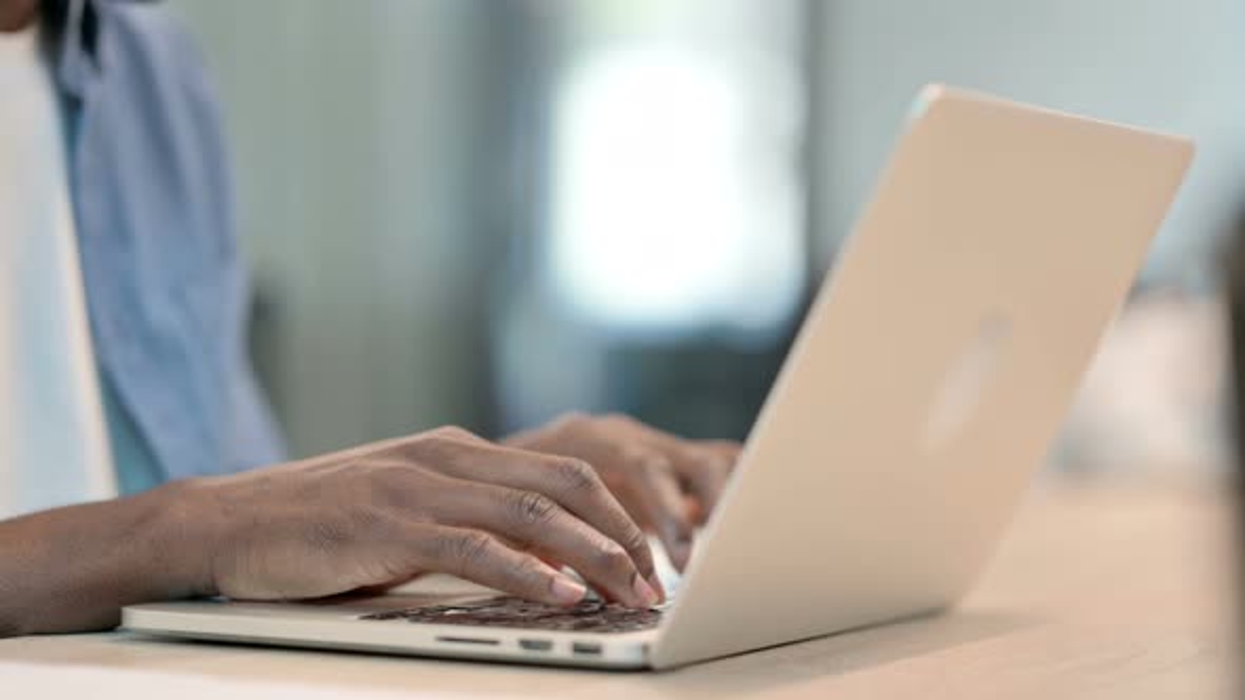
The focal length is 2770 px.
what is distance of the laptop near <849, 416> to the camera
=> 39.1 in.
